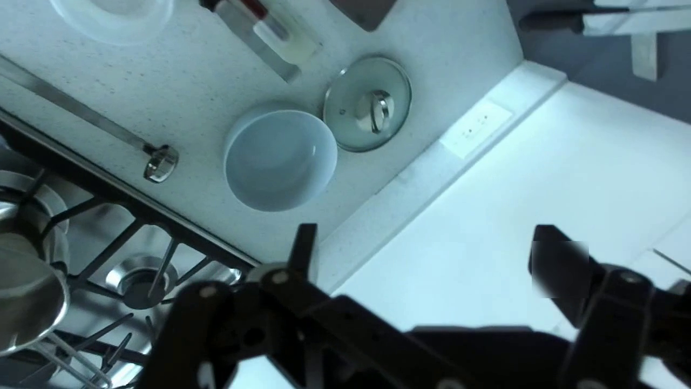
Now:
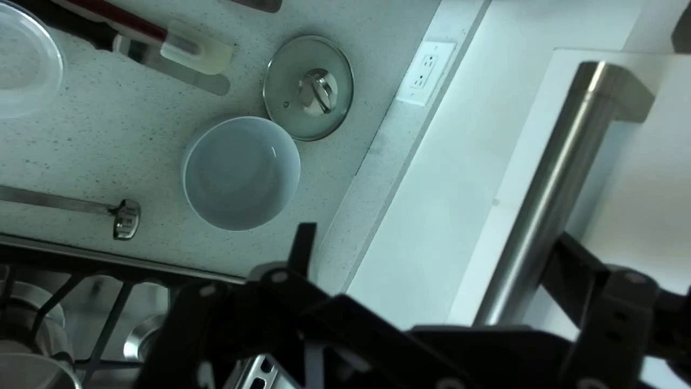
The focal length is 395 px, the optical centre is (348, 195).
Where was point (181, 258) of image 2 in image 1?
[193, 214]
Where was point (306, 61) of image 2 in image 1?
[376, 80]
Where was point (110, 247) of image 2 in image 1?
[135, 182]
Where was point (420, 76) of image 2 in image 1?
[469, 130]
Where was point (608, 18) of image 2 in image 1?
[659, 152]
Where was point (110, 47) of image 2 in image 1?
[212, 8]
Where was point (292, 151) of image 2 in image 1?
[332, 155]
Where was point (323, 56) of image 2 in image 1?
[392, 81]
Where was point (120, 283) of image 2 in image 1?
[132, 217]
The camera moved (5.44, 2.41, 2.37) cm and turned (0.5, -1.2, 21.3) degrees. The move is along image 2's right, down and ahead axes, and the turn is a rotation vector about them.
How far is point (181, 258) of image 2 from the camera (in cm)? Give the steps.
Match in image 1: (193, 214)
Lens distortion: small
Without the rotation = (193, 214) rotated by (-0.5, 1.2, -21.3) degrees = (220, 270)
Shift in x = 220 - 181 = 39 px
Pixels from centre = 220 - 348 = -128 px
Depth = (focal length × move right - pixels from centre × move ahead) / shift = (395 × 5.44 - (-128) × 2.37) / 39 = (2148.8 - (-303.36)) / 39 = 2452.16 / 39 = 62.9 cm
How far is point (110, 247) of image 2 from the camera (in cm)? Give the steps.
Match in image 1: (135, 182)
Lens distortion: small
Without the rotation = (135, 182) rotated by (-0.5, 1.2, -21.3) degrees = (156, 261)
Shift in x = 156 - 110 = 46 px
Pixels from centre = 156 - 348 = -192 px
Depth = (focal length × move right - pixels from centre × move ahead) / shift = (395 × 5.44 - (-192) × 2.37) / 46 = (2148.8 - (-455.04)) / 46 = 2603.84 / 46 = 56.6 cm
